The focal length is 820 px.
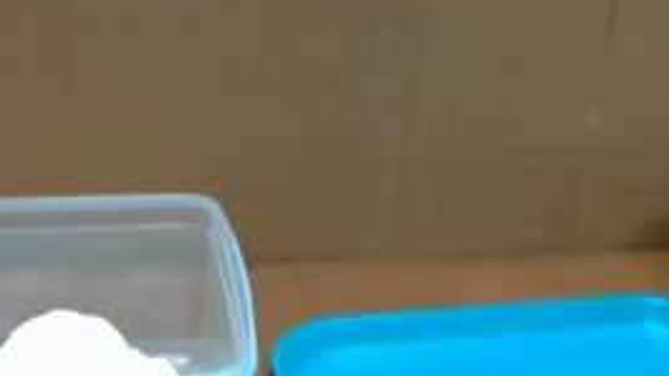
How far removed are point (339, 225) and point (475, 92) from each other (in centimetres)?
14.1

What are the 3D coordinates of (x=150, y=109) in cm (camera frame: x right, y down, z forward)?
(-12.5, -5.2, 57.3)

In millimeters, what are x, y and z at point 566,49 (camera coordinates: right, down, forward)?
(170, -100, 604)

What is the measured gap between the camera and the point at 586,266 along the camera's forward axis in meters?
0.644

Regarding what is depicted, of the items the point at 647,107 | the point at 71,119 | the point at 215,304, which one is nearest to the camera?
the point at 215,304

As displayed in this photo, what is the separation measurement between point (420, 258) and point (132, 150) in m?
0.233

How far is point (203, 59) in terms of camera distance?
566mm

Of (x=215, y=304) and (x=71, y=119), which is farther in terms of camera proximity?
(x=71, y=119)

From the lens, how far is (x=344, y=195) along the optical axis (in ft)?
2.028

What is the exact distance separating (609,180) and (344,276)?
228 mm

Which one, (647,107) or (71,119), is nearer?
(71,119)

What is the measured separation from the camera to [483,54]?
1.948 feet

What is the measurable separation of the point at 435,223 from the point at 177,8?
24.6 cm

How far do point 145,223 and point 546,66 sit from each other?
0.324m

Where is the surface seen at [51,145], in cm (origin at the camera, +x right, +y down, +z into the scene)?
(-19.2, -2.8, 57.2)

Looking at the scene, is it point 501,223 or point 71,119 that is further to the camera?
point 501,223

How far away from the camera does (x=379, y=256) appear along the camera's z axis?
2.103 ft

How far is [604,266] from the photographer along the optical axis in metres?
0.645

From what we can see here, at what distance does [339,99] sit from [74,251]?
9.00 inches

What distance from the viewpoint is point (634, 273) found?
63.7cm

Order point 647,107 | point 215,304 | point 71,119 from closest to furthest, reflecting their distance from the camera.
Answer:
point 215,304 → point 71,119 → point 647,107

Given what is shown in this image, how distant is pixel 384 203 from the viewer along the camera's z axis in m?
0.625

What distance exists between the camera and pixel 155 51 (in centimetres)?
56.0
